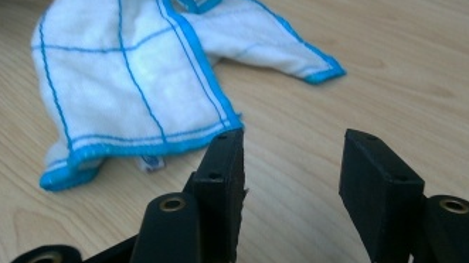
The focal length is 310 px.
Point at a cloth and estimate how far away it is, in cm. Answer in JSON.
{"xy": [126, 71], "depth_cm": 19.3}
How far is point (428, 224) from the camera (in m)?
0.07
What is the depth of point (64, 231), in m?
0.15
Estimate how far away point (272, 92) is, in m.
0.21
